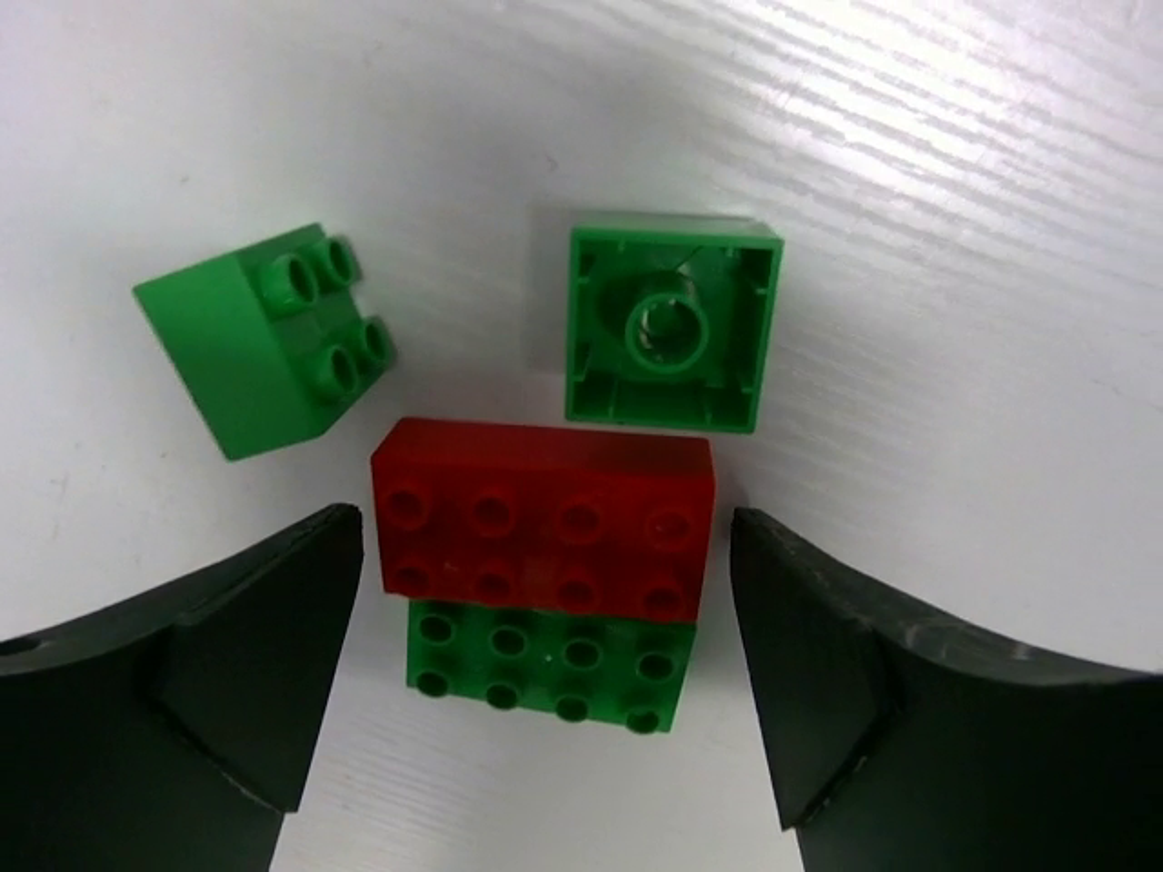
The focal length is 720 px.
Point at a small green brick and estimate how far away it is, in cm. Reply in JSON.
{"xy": [260, 327], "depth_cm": 10.9}
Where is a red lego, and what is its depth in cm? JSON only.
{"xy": [584, 522], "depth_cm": 13.2}
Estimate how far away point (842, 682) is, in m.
0.087
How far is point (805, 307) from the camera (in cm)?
13.0
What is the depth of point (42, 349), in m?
0.152
